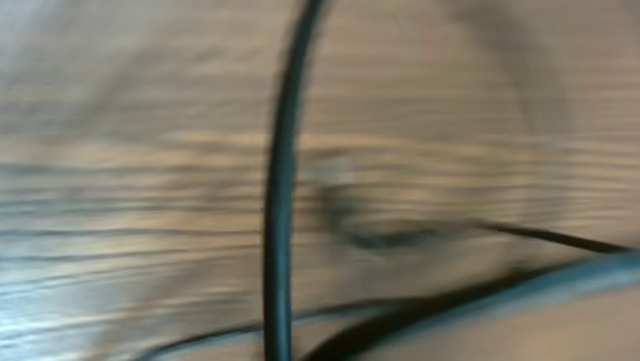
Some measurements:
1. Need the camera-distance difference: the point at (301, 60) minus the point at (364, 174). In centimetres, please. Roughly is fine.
-4 centimeters
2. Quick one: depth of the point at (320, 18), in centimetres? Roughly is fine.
19 centimeters
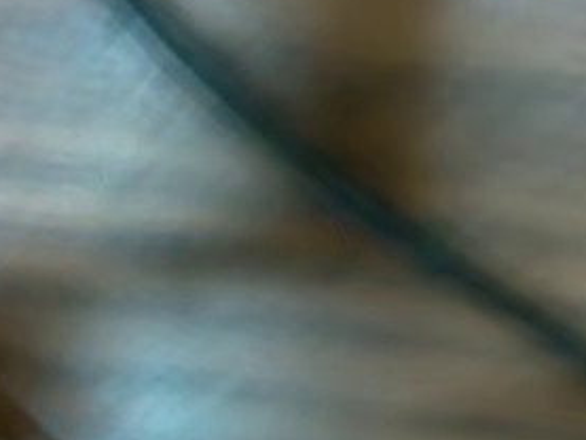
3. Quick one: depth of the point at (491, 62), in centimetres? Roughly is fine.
8 centimeters
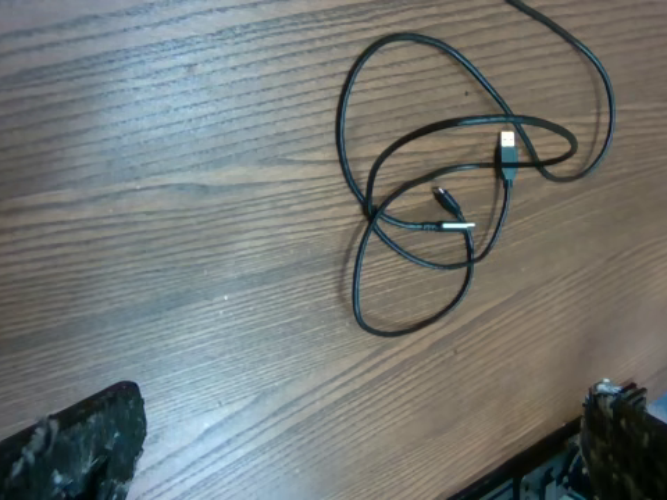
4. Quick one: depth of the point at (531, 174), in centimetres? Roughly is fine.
41 centimeters
